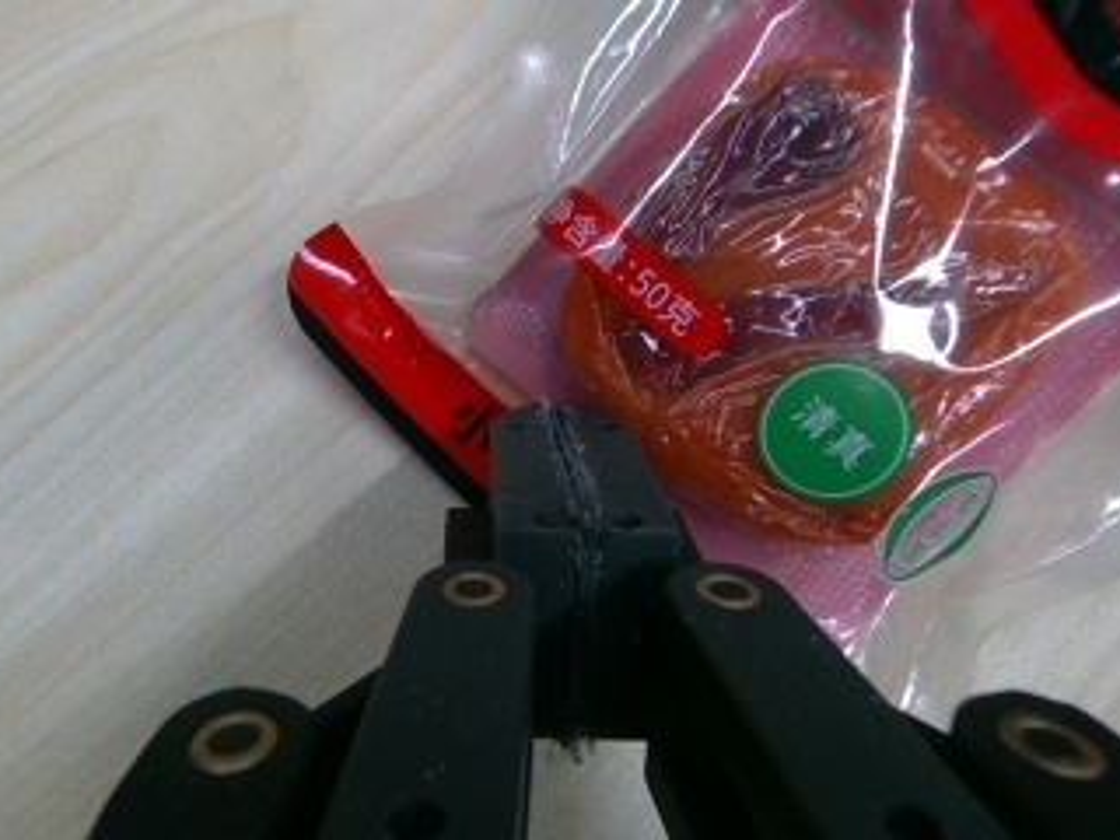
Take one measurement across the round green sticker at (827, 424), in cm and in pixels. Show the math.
Actual size ≈ 2.0 cm
Opposite edges: (782, 379), (883, 481)
Apparent size = √((883 - 782)² + (481 - 379)²) = 144 px
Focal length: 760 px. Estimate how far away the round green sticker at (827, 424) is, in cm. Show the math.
Distance = focal length · actual size / apparent size = 760 · 2.0 / 144 = 10.6 cm
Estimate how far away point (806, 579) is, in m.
0.099
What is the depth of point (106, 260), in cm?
12.1
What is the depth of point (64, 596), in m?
0.108
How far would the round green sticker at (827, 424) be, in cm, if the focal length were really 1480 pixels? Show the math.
Distance = focal length · actual size / apparent size = 1480 · 2.0 / 144 = 20.6 cm
